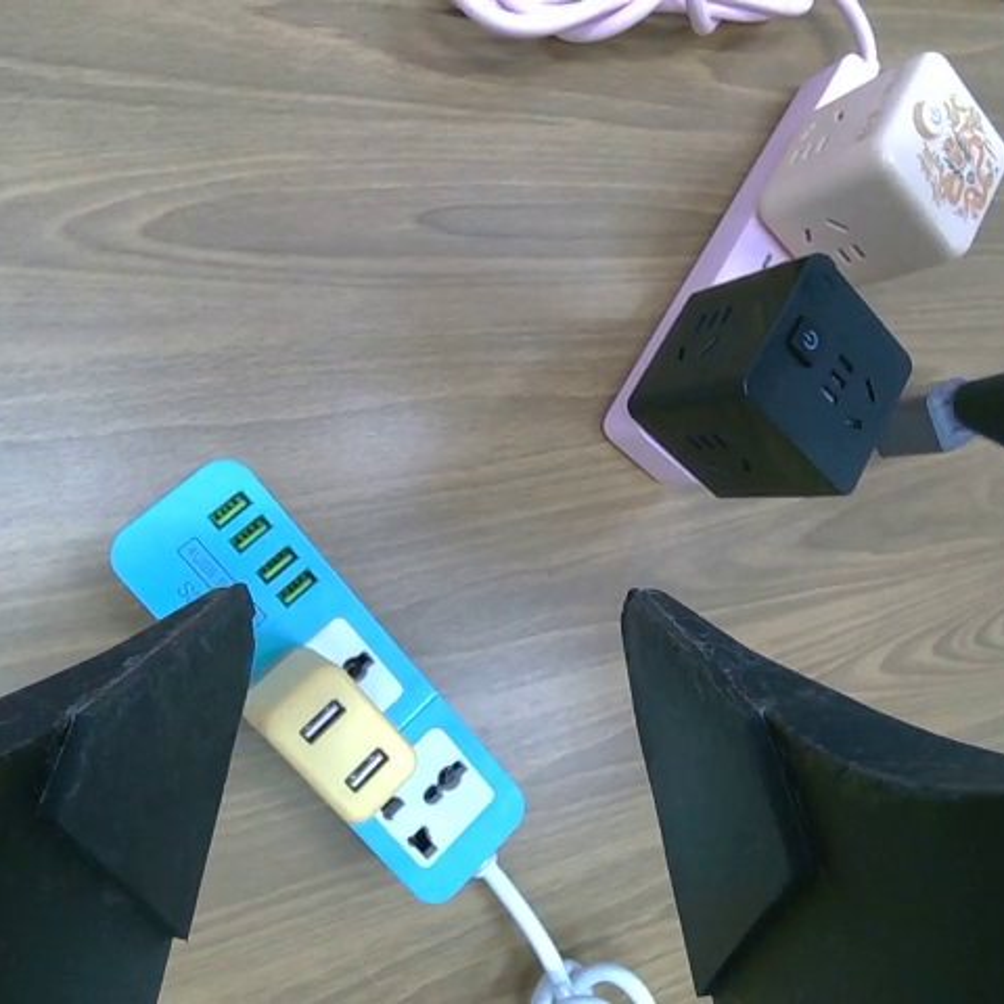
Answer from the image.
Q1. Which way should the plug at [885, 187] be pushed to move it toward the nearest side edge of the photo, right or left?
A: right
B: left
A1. A

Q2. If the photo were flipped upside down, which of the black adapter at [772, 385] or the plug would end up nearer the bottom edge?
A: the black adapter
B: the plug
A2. B

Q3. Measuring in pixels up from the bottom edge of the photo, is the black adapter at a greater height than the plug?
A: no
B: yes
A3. A

